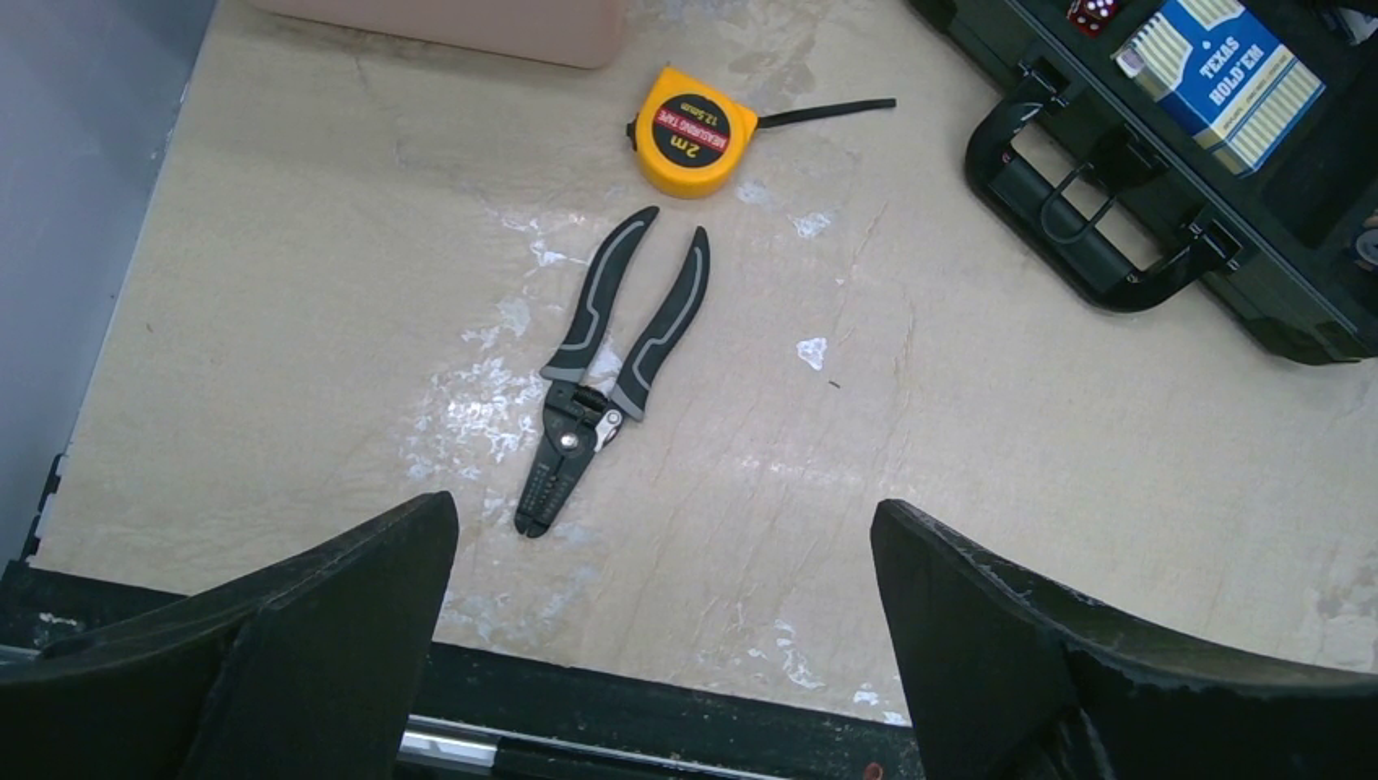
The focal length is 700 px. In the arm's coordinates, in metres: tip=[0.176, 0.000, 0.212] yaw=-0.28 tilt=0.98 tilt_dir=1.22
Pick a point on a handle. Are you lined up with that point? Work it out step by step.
Handle: pixel (681, 304)
Where the gripper would land if lowered straight down: (635, 498)
Gap right in the image ≈ 0.022 m
Gap up in the image ≈ 0.098 m
Image right, in the arm's axes = (cos(yaw), sin(yaw)) = (cos(-0.28), sin(-0.28)) = (0.961, -0.276)
Image up, in the arm's axes = (-sin(yaw), cos(yaw)) = (0.276, 0.961)
Move = gap right × image right + gap up × image up = 0.022 × (0.961, -0.276) + 0.098 × (0.276, 0.961) = (0.048, 0.088) m
New position = tip + move = (0.176, 0.000) + (0.048, 0.088) = (0.224, 0.088) m
Length of the move = √(0.048² + 0.088²) = 0.100 m
Lined up (within 0.02 m)? 0.100 ≥ 0.02, so no
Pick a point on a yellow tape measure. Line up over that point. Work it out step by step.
Yellow tape measure: pixel (691, 130)
Where the gripper would land if lowered straight down: (635, 498)
Gap right in the image ≈ 0.025 m
Gap up in the image ≈ 0.186 m
Image right, in the arm's axes = (cos(yaw), sin(yaw)) = (cos(-0.28), sin(-0.28)) = (0.961, -0.276)
Image up, in the arm's axes = (-sin(yaw), cos(yaw)) = (0.276, 0.961)
Move = gap right × image right + gap up × image up = 0.025 × (0.961, -0.276) + 0.186 × (0.276, 0.961) = (0.075, 0.172) m
New position = tip + move = (0.176, 0.000) + (0.075, 0.172) = (0.251, 0.172) m
Length of the move = √(0.075² + 0.172²) = 0.188 m
Lined up to begin with (within 0.02 m)? 0.188 ≥ 0.02, so no
